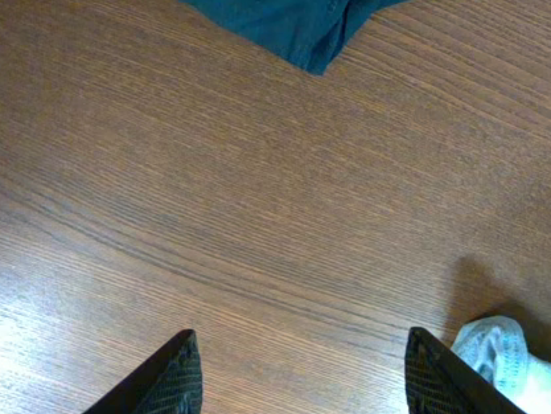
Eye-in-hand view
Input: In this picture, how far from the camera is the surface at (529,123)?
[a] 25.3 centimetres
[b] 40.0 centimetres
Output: [a]
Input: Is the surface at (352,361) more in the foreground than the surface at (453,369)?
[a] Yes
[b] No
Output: [b]
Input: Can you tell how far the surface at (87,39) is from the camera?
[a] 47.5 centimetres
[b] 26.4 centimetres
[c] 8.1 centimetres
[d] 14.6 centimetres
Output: [b]
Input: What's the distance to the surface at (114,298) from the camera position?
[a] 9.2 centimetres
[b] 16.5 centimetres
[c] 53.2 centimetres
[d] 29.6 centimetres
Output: [d]
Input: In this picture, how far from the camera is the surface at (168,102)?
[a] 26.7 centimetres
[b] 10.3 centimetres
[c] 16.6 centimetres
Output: [a]
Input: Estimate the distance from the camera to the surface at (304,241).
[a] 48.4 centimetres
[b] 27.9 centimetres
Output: [b]
